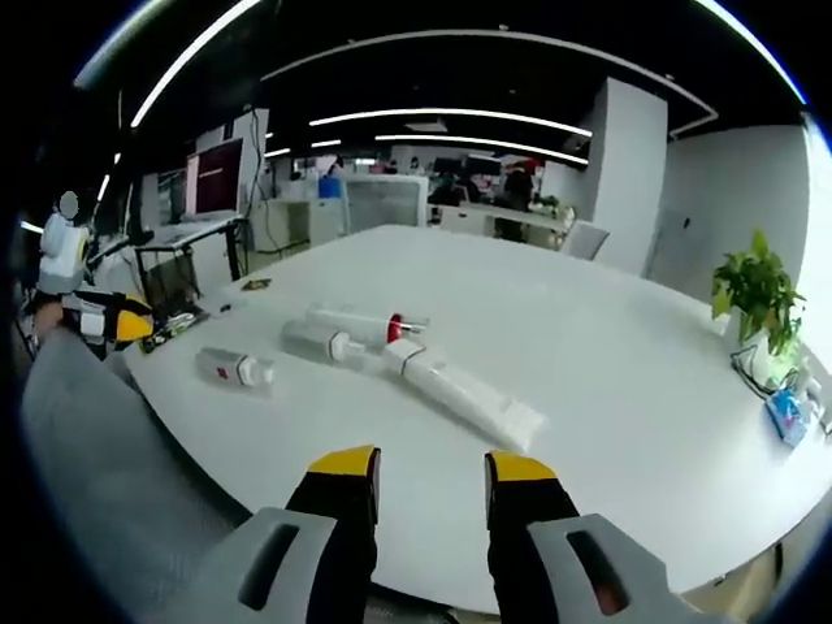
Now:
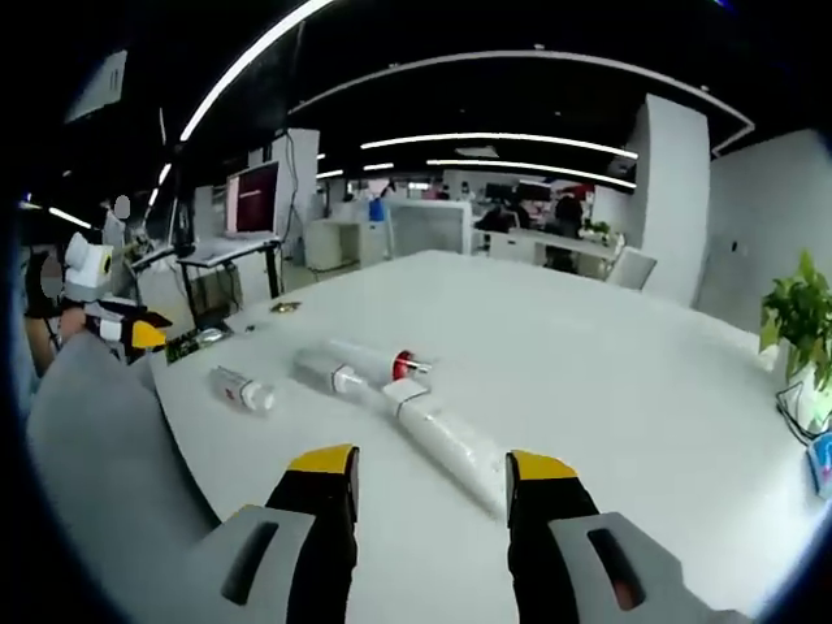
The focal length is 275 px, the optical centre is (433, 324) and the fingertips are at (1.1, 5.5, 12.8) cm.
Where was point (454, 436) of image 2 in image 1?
[462, 386]
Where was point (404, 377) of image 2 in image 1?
[400, 338]
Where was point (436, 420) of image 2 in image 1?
[441, 373]
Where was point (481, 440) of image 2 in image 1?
[486, 388]
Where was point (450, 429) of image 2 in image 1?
[457, 381]
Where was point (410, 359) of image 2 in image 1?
[402, 321]
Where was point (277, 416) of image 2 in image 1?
[278, 389]
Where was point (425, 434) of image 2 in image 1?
[434, 386]
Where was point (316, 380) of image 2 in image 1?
[311, 349]
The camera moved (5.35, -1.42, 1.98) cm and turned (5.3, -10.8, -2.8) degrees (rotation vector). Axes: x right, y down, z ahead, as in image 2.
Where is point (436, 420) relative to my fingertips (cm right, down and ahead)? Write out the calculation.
In image 1: (441, 373)
Lens distortion: small
Without the rotation = (441, 373) rotated by (-5.3, 10.8, 2.8) degrees = (491, 403)
Shift in x = 491 - 436 = 55 px
Pixels from centre = 491 - 433 = 58 px
Depth = (focal length * move right - pixels from centre * move ahead) / shift = (275 * 5.35 - 58 * 1.98) / 55 = (1471.25 - 114.84) / 55 = 1356.41 / 55 = 24.7 cm
Right of the camera: about 0.3 cm
Down from the camera: about 9.0 cm
Offset = (right, down, depth) - fingertips = (0.3, 9.0, 24.7) - (1.1, 5.5, 12.8) = (-0.8, 3.5, 11.9) cm
Between the fingers? no
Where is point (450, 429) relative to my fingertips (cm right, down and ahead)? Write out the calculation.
In image 1: (457, 381)
Lens distortion: small
Without the rotation = (457, 381) rotated by (-5.3, 10.8, 2.8) degrees = (508, 413)
Shift in x = 508 - 450 = 58 px
Pixels from centre = 508 - 433 = 75 px
Depth = (focal length * move right - pixels from centre * move ahead) / shift = (275 * 5.35 - 75 * 1.98) / 58 = (1471.25 - 148.5) / 58 = 1322.75 / 58 = 22.8 cm
Right of the camera: about 1.5 cm
Down from the camera: about 9.2 cm
Offset = (right, down, depth) - fingertips = (1.5, 9.2, 22.8) - (1.1, 5.5, 12.8) = (0.4, 3.7, 10.0) cm
Between the fingers? no
